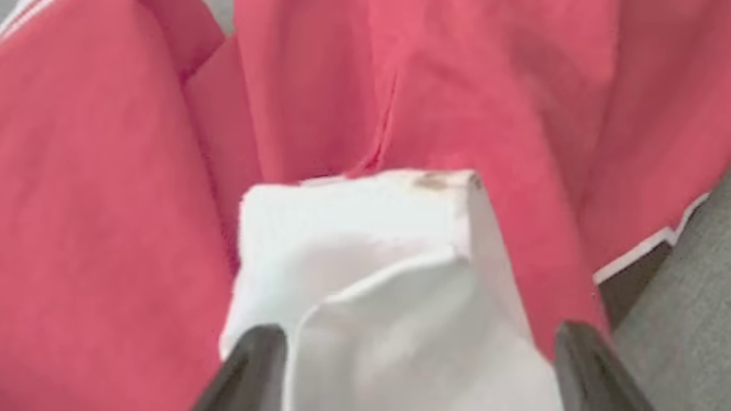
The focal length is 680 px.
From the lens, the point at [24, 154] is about 136 mm away.
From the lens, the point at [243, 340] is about 97 mm away.
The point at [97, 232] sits 132 mm from the camera.
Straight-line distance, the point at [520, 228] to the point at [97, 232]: 81 mm.
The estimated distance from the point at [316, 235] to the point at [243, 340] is 27 mm.
